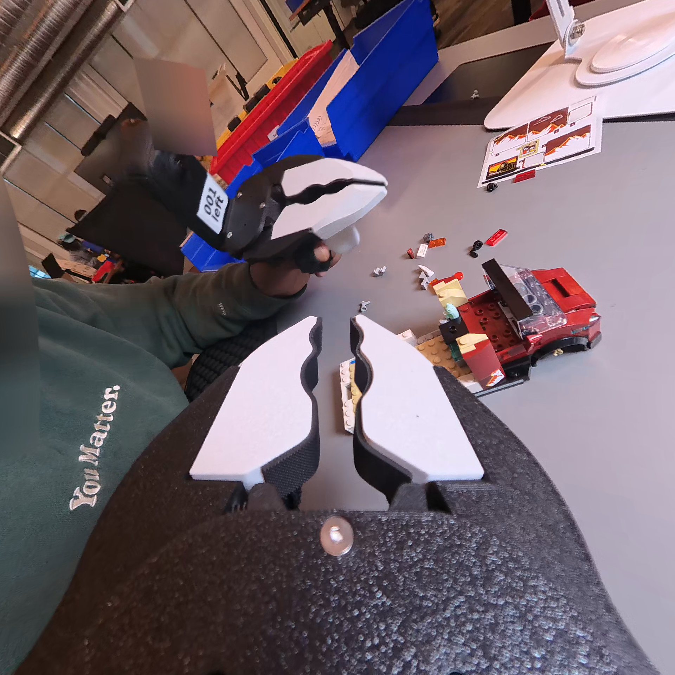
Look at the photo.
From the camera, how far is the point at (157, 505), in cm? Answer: Roughly 5.8 cm.
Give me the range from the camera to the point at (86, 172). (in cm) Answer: Roughly 468.5 cm.
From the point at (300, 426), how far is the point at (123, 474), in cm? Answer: Roughly 27.2 cm.
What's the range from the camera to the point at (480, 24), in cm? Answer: Roughly 227.8 cm.
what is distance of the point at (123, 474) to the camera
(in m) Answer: Roughly 0.252 m.
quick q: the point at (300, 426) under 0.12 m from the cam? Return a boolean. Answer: True
